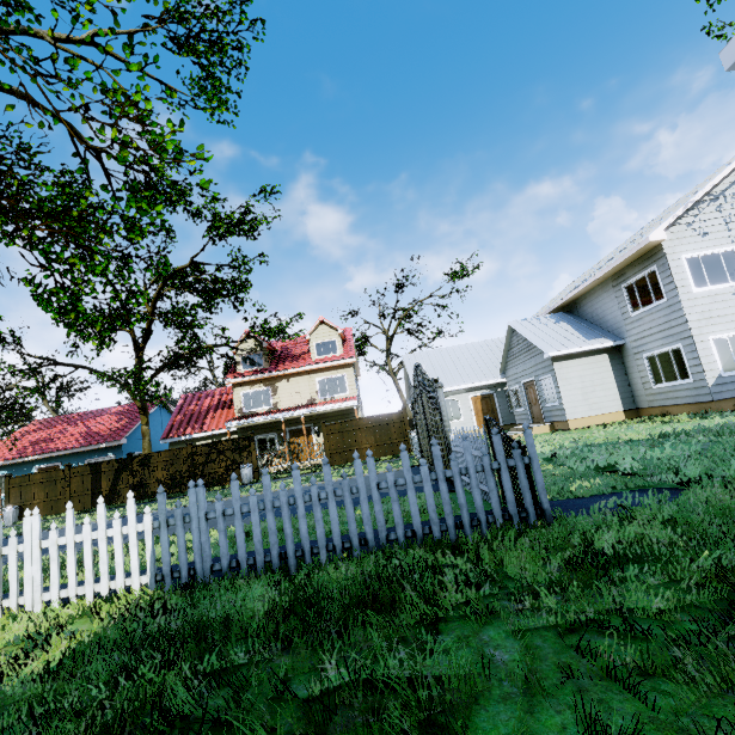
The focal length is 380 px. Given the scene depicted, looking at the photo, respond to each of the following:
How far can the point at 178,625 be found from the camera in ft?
9.40

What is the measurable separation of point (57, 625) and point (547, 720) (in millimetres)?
4414

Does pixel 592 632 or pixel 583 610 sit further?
pixel 583 610

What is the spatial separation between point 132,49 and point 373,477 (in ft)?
40.6

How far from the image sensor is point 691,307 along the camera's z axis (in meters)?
13.3

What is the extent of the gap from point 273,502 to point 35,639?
7.62ft

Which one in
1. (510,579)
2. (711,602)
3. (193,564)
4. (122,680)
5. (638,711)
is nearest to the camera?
(638,711)

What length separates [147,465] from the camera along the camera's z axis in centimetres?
2038

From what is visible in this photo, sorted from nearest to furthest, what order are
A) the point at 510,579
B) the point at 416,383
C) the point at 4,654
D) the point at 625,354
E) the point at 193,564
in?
the point at 510,579
the point at 4,654
the point at 193,564
the point at 416,383
the point at 625,354

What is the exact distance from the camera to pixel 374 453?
66.3 feet

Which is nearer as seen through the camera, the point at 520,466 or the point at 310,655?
the point at 310,655

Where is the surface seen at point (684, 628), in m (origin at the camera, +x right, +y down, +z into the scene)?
(1.58, 1.30, 1.92)

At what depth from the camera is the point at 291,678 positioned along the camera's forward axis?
2217 millimetres

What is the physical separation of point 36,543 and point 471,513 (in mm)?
5614

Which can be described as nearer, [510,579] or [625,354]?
[510,579]

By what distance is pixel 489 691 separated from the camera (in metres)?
1.84

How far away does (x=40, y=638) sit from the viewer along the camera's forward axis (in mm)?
3604

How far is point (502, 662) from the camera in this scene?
204cm

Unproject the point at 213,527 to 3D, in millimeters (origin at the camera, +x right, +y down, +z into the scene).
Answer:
(-3415, 3558, 8420)

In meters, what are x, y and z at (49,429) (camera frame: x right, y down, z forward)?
(-23.63, 4.65, 28.16)

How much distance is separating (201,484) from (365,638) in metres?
2.98

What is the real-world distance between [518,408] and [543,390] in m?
3.80

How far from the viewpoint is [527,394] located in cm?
2026
